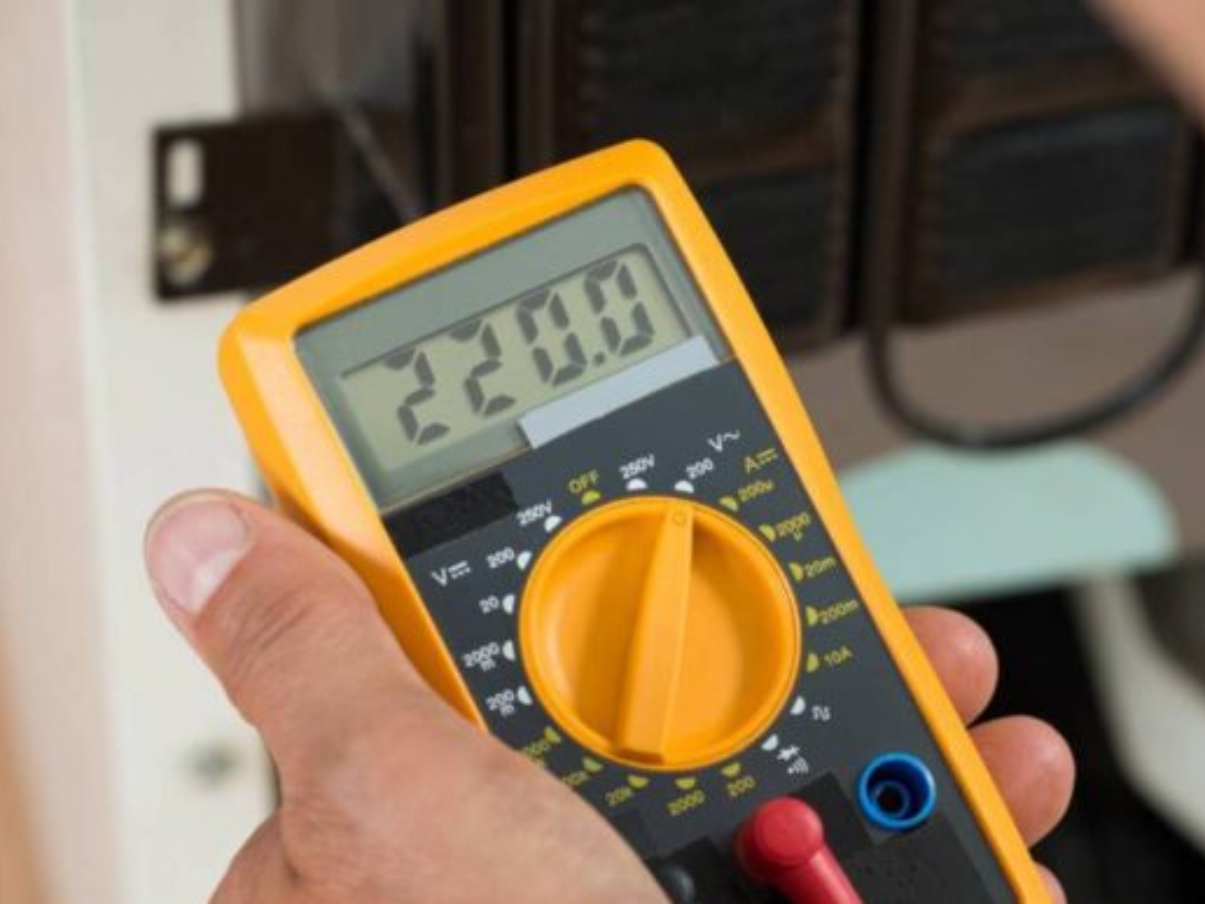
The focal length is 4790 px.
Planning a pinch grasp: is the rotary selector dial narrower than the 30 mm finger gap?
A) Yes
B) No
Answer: B)
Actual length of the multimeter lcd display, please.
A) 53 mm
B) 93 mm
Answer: A)
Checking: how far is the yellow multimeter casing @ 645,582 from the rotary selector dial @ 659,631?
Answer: 9 mm
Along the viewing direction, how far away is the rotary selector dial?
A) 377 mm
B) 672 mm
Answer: B)
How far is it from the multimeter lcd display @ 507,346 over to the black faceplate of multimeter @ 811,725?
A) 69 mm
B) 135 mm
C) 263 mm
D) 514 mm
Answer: A)
